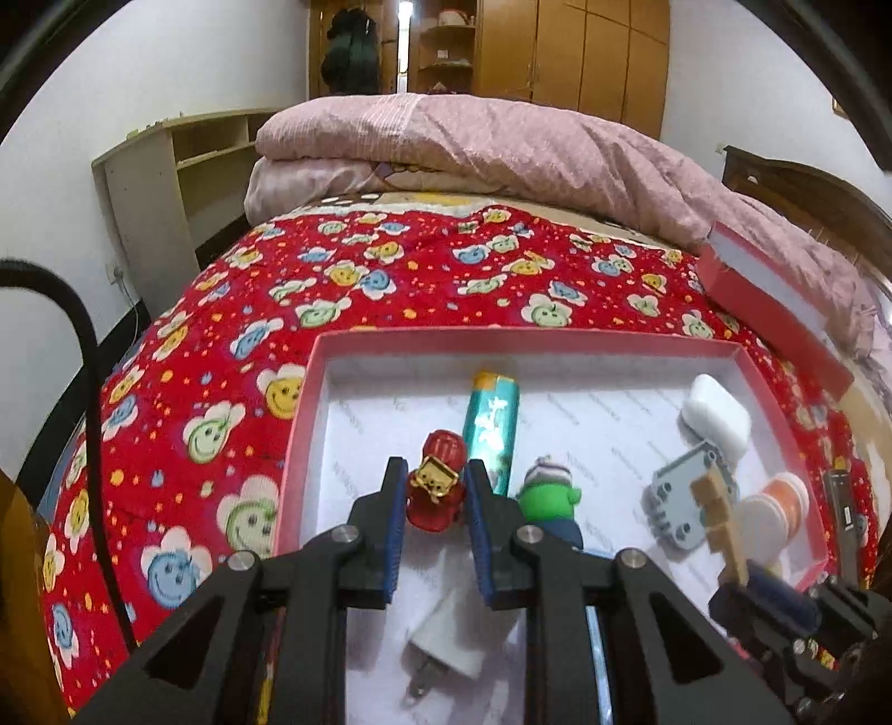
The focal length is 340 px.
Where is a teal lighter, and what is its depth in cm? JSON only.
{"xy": [490, 421], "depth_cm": 14.8}
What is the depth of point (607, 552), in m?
0.120
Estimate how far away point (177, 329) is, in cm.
21.5
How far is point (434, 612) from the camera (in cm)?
8.8
